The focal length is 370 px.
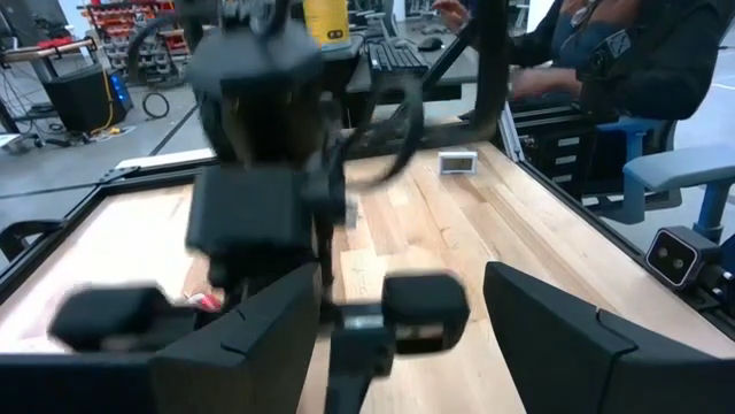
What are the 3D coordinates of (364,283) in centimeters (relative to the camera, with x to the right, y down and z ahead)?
(-0.7, 8.0, 41.3)

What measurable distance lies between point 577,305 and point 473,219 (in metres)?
0.436

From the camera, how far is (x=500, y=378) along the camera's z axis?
0.986 ft

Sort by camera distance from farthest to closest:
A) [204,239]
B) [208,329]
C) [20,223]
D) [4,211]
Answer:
[4,211]
[20,223]
[204,239]
[208,329]

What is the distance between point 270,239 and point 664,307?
38.6 centimetres

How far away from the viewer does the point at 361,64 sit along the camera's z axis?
3.513ft

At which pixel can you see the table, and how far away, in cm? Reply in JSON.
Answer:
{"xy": [540, 236], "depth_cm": 45.6}

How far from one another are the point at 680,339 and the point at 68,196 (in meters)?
3.423

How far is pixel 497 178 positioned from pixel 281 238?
0.518 meters

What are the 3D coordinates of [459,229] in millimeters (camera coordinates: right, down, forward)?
(116, 24, 485)

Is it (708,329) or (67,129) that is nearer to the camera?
(708,329)

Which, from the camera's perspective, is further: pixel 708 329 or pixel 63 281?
pixel 63 281

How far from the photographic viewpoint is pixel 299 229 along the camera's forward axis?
0.140 meters

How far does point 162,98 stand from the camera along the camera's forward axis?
4.762 meters

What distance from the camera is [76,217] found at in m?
0.577

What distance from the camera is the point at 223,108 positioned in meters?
0.167

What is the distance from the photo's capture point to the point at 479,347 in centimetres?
32.8

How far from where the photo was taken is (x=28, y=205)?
259.9 centimetres
